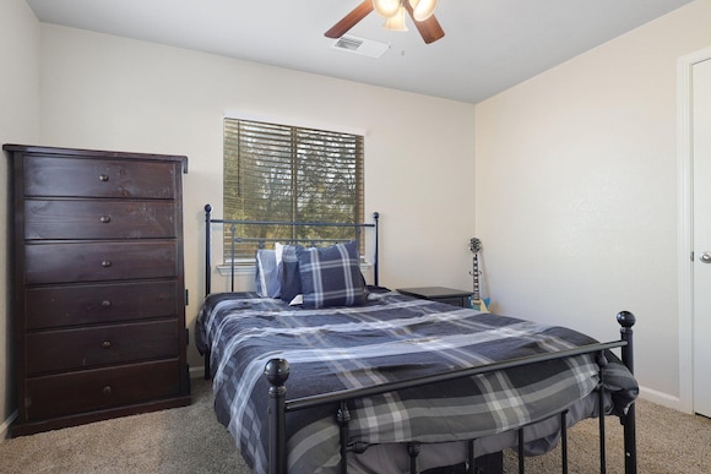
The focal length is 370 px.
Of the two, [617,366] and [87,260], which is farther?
[87,260]

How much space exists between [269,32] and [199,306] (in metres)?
2.02

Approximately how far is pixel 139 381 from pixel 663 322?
3.25 m

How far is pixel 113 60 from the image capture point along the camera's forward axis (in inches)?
100

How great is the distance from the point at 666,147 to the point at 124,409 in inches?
144

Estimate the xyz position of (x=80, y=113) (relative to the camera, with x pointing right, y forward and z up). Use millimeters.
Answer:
(-1855, 2457, 833)

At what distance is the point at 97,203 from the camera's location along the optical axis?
2.06 m

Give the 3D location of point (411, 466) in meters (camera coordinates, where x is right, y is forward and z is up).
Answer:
(0.15, 0.98, -0.60)

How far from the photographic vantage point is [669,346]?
2395 millimetres

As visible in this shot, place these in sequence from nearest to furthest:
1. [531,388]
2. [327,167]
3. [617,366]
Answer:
[531,388], [617,366], [327,167]

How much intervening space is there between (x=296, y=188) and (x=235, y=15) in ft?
4.21

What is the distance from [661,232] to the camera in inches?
96.5

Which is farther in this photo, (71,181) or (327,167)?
(327,167)

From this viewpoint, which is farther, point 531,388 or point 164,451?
point 164,451

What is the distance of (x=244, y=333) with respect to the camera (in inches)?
61.2

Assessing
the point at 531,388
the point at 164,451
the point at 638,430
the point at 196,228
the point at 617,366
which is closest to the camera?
the point at 531,388

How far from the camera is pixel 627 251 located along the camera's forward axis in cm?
263

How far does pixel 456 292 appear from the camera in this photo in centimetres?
322

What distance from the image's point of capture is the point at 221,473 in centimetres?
161

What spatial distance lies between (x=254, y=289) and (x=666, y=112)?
3.07 metres

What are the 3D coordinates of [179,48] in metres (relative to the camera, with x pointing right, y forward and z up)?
(-1.31, 2.73, 1.40)

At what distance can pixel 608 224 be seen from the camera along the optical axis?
2.74 metres

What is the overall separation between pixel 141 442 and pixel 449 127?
356 cm
